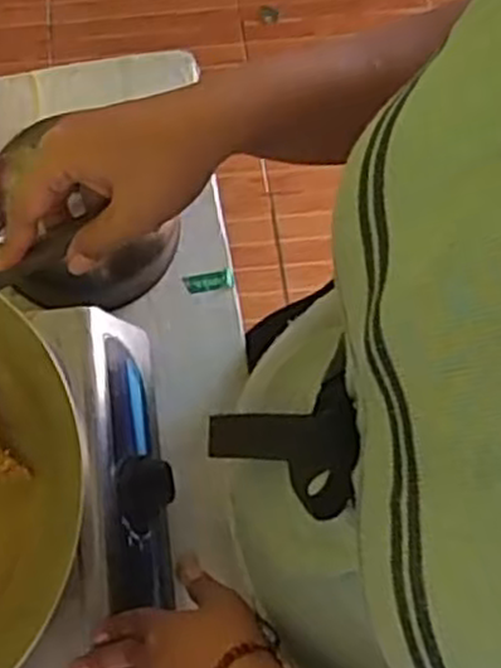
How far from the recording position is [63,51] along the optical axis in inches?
63.76

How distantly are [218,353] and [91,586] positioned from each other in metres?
0.253

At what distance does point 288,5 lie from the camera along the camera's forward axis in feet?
5.510

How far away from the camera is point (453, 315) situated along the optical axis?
27.6 centimetres

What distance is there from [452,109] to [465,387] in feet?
0.317

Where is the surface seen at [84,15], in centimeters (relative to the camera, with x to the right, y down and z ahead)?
(-32.9, -63.2, 163.6)

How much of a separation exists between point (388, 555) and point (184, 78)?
0.680 meters

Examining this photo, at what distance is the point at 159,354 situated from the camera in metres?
0.782

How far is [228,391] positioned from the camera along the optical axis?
0.782 meters

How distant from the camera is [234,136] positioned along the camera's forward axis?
0.420m

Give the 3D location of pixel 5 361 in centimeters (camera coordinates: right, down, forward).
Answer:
(-17.6, 1.9, 59.6)

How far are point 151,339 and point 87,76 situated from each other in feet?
0.933

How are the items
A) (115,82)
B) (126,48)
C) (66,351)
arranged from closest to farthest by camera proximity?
(66,351) → (115,82) → (126,48)

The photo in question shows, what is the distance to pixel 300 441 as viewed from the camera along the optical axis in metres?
0.441

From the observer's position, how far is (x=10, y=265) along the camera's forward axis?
45.7 cm

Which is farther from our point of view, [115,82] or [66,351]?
[115,82]

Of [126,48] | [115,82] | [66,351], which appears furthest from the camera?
[126,48]

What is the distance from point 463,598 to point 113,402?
456mm

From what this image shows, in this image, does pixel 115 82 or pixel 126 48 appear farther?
pixel 126 48

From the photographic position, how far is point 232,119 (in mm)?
418

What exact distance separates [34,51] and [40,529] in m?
1.283

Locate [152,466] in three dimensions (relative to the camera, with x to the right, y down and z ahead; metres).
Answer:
(-0.078, 0.103, 0.671)
